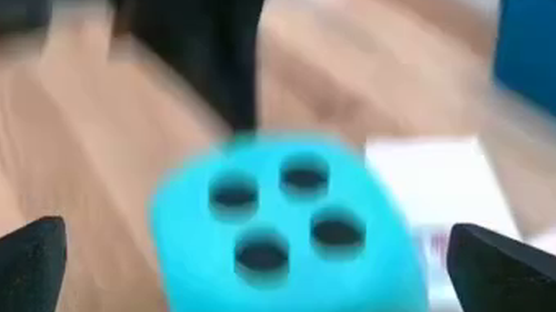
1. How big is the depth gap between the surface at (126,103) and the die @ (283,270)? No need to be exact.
By about 18 centimetres.
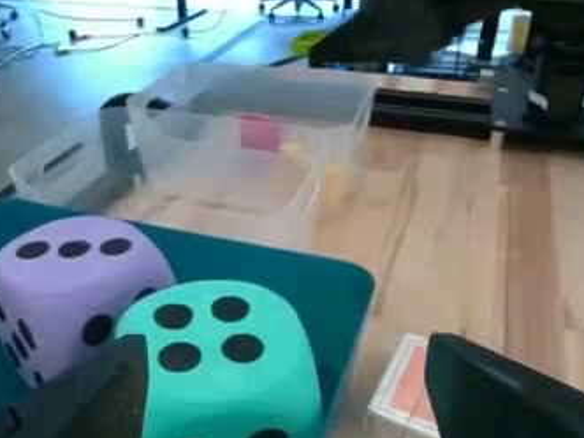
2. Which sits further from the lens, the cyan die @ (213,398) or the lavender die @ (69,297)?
The lavender die.
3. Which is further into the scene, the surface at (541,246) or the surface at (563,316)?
The surface at (541,246) is the more distant one.
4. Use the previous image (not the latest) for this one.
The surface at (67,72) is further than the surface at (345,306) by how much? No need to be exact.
My estimate is 22 centimetres.
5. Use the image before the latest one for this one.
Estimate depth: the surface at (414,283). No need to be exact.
Approximately 16 centimetres.
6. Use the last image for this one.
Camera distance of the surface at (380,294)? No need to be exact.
About 40 centimetres.
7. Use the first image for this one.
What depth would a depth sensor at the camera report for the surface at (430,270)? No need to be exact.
It's roughly 23 centimetres from the lens.
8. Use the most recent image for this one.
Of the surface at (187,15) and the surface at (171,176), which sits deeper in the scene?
The surface at (187,15) lies farther out.
